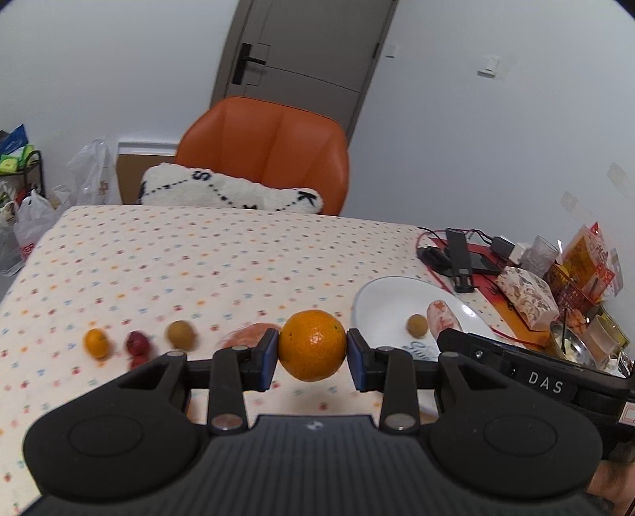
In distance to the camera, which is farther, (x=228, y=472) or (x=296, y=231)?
(x=296, y=231)

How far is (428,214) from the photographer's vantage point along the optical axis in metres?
1.228

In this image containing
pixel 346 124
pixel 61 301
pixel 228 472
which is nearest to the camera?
pixel 228 472

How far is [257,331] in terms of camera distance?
0.258 m

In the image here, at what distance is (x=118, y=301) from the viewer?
0.253 meters

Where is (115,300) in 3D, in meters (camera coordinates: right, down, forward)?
(-0.203, 0.035, 0.251)

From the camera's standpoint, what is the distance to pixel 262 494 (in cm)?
3.9

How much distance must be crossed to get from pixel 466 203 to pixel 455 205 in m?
0.057

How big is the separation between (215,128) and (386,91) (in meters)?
1.156

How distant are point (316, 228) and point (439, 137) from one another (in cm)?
97.7

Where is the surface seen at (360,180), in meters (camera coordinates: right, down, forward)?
(0.271, -0.501, 1.684)

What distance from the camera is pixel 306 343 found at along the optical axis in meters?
0.135

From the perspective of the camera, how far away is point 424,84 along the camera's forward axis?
1173mm

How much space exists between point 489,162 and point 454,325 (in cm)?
101.6

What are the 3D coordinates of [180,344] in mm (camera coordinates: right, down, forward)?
(-115, 68, 231)

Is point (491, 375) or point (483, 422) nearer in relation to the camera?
point (483, 422)

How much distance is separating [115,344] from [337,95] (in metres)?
1.748

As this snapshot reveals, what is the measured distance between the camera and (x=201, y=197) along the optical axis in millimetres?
662

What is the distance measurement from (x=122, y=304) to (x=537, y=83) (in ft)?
4.176

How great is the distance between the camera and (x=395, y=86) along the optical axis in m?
1.352

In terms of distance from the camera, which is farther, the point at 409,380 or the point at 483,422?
the point at 409,380

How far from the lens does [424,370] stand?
97mm

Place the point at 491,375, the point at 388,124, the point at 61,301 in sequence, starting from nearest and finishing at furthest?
1. the point at 491,375
2. the point at 61,301
3. the point at 388,124
